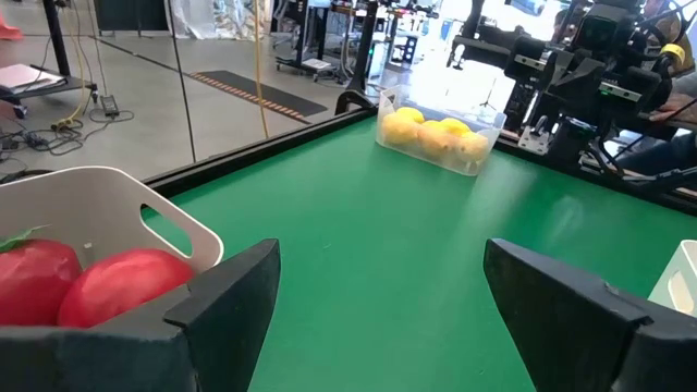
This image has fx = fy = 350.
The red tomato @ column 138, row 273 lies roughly 144 mm from the fingertips.
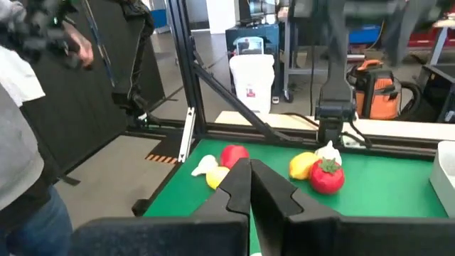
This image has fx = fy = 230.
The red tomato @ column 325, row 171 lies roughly 392 mm from the fingertips.
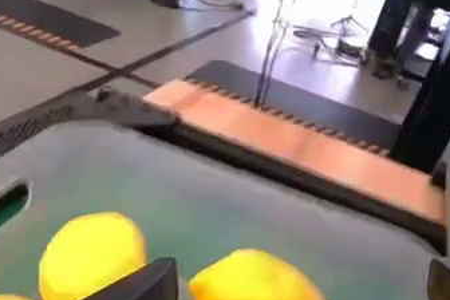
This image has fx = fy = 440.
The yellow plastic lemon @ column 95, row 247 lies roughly 119 mm from the fingertips.
